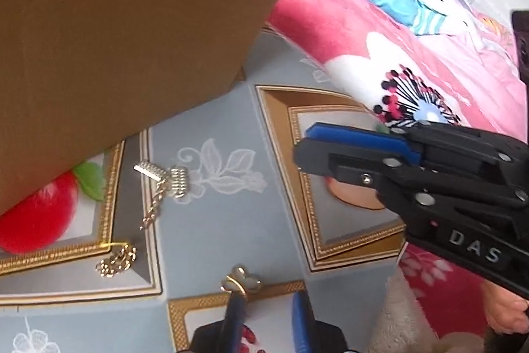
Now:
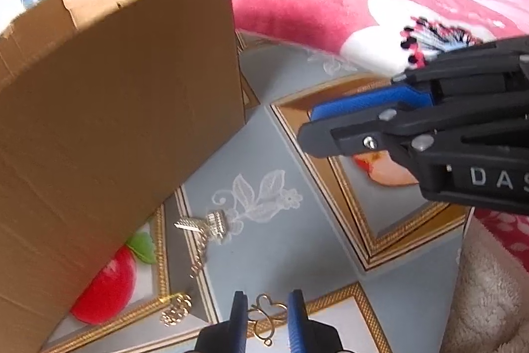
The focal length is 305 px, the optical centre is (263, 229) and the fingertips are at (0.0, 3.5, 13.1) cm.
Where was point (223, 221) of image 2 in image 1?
[186, 180]
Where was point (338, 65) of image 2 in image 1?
[326, 78]
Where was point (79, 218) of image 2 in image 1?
[51, 119]
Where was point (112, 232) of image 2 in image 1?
[73, 150]
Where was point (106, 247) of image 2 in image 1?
[56, 166]
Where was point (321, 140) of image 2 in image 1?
[315, 158]
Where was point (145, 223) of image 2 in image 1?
[101, 154]
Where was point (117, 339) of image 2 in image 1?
[39, 278]
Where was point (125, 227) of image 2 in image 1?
[85, 150]
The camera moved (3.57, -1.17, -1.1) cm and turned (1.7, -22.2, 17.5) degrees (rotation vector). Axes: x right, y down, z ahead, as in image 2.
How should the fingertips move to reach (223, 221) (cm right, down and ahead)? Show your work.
In image 1: (186, 180)
Lens distortion: small
Without the rotation = (186, 180) rotated by (-1.7, 22.2, -17.5) degrees = (295, 197)
Shift in x = 295 - 223 = 72 px
Pixels from centre = 295 - 263 = 32 px
Depth = (focal length · move right - pixels from centre · move ahead) / shift = (305 · 3.57 - 32 · (-1.1)) / 72 = (1088.85 - (-35.2)) / 72 = 1124.05 / 72 = 15.6 cm
Right of the camera = (x - centre x) · depth / focal length = (223 - 263) · 15.6 / 305 = -2.0 cm
Down from the camera = (y - centre y) · depth / focal length = (221 - 229) · 15.6 / 305 = -0.4 cm
From the fingertips = (right, down, depth) - fingertips = (-2.0, -0.4, 15.6) - (0.0, 3.5, 13.1) = (-2.0, -3.9, 2.5) cm
Between the fingers? no
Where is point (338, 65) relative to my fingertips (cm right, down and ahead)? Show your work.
In image 1: (326, 78)
Lens distortion: too large to triangulate
Depth by eye ≈ 21.2 cm
Right of the camera ≈ 6.0 cm
Down from the camera ≈ -13.0 cm
From the fingertips = (right, down, depth) - fingertips = (6.0, -13.0, 21.2) - (0.0, 3.5, 13.1) = (6.0, -16.5, 8.1) cm
Between the fingers? no
